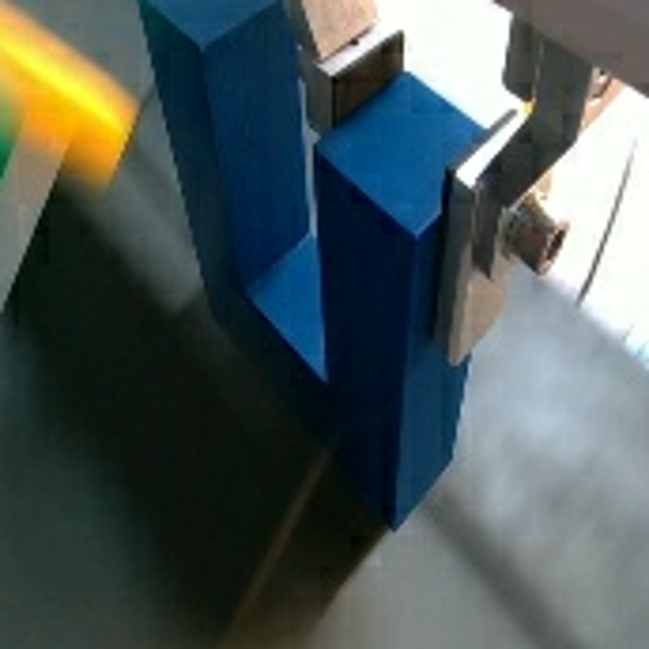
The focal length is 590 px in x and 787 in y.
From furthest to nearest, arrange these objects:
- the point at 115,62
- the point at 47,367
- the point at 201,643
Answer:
the point at 115,62, the point at 47,367, the point at 201,643

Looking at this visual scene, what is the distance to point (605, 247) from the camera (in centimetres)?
54.0

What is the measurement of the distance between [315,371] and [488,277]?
7.9 cm

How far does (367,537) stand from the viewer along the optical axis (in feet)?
0.673

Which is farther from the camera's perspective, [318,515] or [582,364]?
[582,364]

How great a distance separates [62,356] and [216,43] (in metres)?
0.088

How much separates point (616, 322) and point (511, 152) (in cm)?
47.9

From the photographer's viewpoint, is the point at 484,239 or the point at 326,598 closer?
the point at 484,239

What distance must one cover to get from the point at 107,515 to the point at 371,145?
0.344 ft

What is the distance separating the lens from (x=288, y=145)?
0.610 feet

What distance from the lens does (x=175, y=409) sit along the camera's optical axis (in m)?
0.163

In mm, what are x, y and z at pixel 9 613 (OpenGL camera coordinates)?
(-65, -45, -123)

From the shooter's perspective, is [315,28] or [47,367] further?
[47,367]

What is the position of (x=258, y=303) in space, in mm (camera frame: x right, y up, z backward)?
(-21, 5, -195)

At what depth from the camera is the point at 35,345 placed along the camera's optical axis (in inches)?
7.68

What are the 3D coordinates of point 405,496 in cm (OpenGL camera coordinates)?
(2.5, -3.9, -17.7)

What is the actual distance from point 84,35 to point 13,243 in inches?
11.92

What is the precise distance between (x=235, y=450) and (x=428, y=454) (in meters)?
0.057

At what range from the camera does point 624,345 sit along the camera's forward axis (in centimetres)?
43.2

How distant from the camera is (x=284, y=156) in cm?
18.7

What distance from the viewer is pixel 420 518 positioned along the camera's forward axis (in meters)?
0.335

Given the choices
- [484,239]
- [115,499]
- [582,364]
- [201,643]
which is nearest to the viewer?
[484,239]

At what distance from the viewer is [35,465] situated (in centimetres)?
16.3
